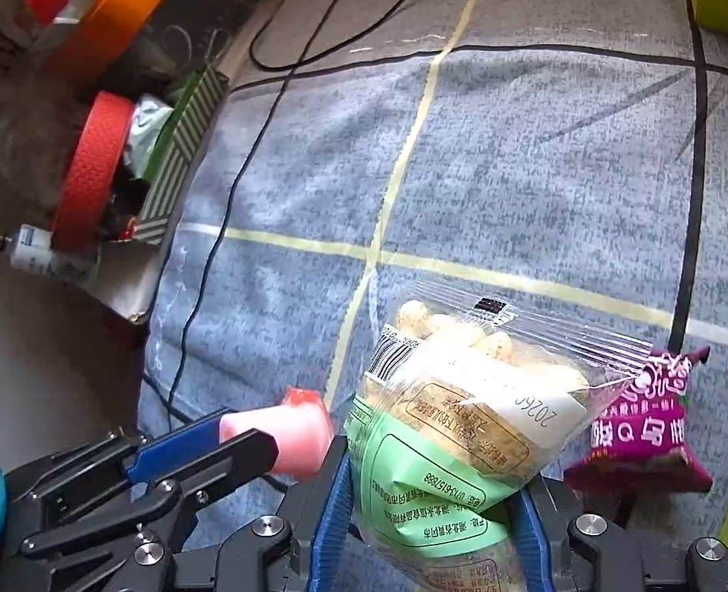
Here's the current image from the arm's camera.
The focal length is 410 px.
For this image, determine the depth of the purple packet seen at [640, 425]. Reply in plain English. From where the picture was taken, the purple packet seen at [640, 425] is about 117 mm away.
So how far away from us is the spot at pixel [607, 246] in this picture? Reply in plain English. The scene depth at the spot at pixel [607, 246] is 169 mm.
the depth at the spot at pixel [129, 466]? Reply in plain English. The spot at pixel [129, 466] lies at roughly 144 mm from the camera.
The spot at pixel [598, 38] is less than 300 mm from camera, true? True or false? True.
How far apart, point to point, are the spot at pixel [460, 76] and the purple packet seen at [640, 425]? Reply in plain English. The distance of the spot at pixel [460, 76] from the purple packet seen at [640, 425] is about 227 mm.
Could you estimate how far the spot at pixel [563, 262] is from the camera? Reply in plain English. The depth of the spot at pixel [563, 262] is 177 mm.
What is the true 3D distance from the spot at pixel [607, 246] to the spot at pixel [129, 466]? Reply in plain English. Measured in 3D, the distance from the spot at pixel [607, 246] to the spot at pixel [129, 466] is 236 mm.
